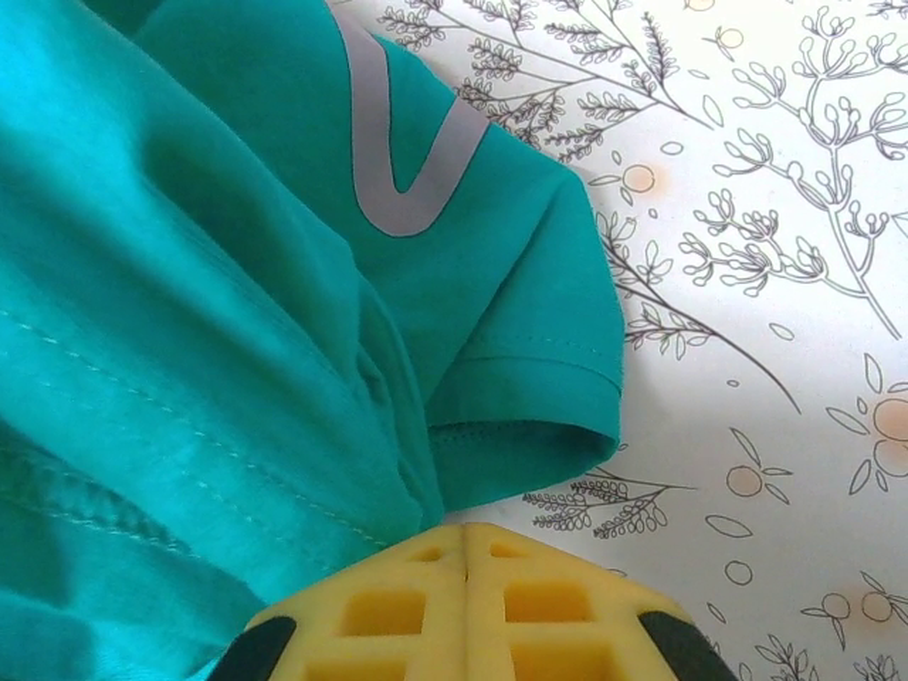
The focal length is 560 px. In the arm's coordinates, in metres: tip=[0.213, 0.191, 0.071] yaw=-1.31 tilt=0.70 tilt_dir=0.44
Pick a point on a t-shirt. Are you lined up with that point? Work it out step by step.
T-shirt: at (309, 312)
Going straight down, the gripper lands at: (495, 525)
Error right in the image ≈ -0.024 m
Error up in the image ≈ 0.039 m
Image right, in the arm's axes = (cos(yaw), sin(yaw)) = (cos(-1.31), sin(-1.31)) = (0.258, -0.966)
Image up, in the arm's axes = (-sin(yaw), cos(yaw)) = (0.966, 0.258)
Move = error right × image right + error up × image up = -0.024 × (0.258, -0.966) + 0.039 × (0.966, 0.258) = (0.031, 0.033) m
New position = tip + move = (0.213, 0.191) + (0.031, 0.033) = (0.244, 0.224) m
Length of the move = √(0.031² + 0.033²) = 0.045 m
Lined up (within 0.02 m)? 0.045 ≥ 0.02, so no
